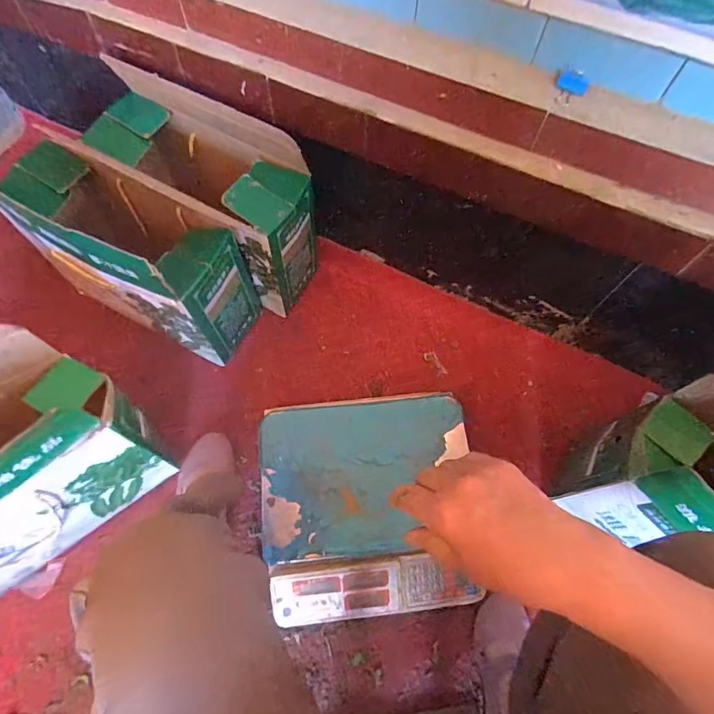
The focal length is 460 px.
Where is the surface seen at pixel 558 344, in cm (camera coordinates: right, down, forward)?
(37.1, -2.2, 84.0)

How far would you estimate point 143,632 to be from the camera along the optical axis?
323 mm

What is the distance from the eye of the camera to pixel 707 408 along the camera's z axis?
0.57 meters

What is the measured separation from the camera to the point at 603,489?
620 mm

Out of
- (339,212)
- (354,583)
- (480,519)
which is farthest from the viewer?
(339,212)

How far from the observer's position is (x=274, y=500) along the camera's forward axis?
0.68m

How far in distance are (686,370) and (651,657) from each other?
1.933 ft

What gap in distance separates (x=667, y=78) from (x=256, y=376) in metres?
0.72

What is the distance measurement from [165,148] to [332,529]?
0.75 metres

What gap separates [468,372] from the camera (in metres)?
0.89

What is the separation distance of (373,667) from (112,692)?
0.49 m

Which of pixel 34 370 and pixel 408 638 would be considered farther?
pixel 408 638

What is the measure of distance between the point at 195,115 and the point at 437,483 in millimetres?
684

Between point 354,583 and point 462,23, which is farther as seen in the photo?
point 354,583

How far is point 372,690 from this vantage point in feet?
2.20

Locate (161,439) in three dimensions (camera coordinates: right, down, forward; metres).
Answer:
(-0.351, 0.149, 0.823)

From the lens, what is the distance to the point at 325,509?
68.6 cm

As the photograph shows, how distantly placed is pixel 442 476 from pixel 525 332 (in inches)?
23.32

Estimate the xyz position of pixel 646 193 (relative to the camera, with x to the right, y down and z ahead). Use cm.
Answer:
(34.4, -19.4, 54.2)

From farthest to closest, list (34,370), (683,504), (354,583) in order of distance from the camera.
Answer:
(354,583) → (34,370) → (683,504)

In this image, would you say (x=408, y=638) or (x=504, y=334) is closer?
(x=408, y=638)

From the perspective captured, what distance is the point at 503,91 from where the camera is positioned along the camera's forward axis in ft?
1.70

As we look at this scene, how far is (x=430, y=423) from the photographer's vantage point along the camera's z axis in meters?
0.75
